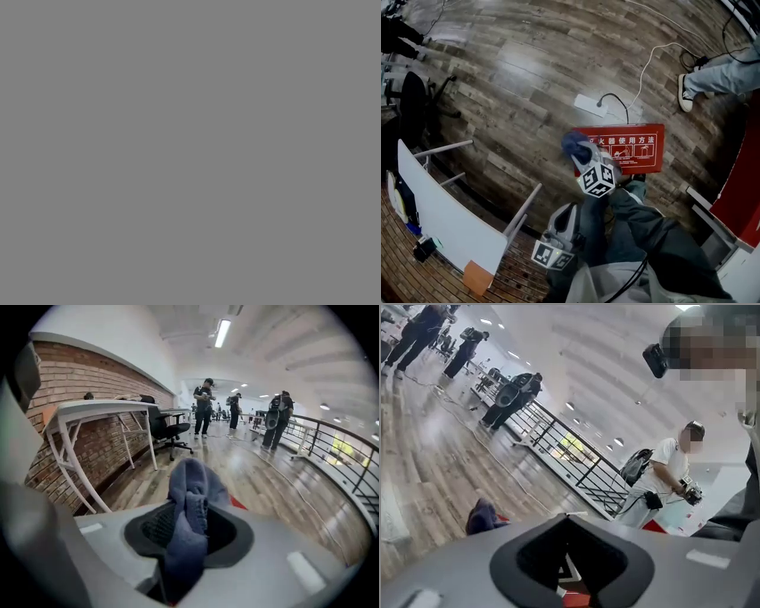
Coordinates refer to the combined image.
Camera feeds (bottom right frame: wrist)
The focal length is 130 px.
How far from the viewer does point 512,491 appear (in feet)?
4.488

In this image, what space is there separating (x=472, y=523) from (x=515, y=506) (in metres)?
1.141

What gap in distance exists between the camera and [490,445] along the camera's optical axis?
180.0cm

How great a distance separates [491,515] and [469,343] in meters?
4.132

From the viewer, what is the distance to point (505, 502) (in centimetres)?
114.7

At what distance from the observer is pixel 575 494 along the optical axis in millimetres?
3010

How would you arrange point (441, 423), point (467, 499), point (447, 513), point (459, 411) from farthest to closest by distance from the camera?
point (459, 411) → point (441, 423) → point (467, 499) → point (447, 513)

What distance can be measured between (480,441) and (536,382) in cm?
138.0

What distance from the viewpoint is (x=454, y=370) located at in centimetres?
237.3

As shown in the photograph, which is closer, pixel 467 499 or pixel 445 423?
pixel 467 499

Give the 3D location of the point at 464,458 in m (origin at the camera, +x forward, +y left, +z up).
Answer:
(1.142, 1.062, -0.023)

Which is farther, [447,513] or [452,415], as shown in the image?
[452,415]

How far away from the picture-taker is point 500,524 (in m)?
0.229

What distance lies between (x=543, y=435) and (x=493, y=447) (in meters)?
1.560

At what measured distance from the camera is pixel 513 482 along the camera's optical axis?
1.525 metres

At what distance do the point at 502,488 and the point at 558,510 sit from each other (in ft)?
2.723

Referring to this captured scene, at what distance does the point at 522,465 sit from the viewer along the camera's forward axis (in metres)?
2.164

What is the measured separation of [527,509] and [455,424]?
1.438 metres

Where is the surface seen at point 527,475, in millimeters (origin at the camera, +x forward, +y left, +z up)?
(2018, 659, -286)

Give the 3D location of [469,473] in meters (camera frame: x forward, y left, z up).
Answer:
(1.048, 0.910, -0.166)

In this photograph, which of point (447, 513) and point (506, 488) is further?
point (506, 488)

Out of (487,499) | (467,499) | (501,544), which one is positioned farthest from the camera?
(487,499)

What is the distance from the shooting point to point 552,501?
1.899 m
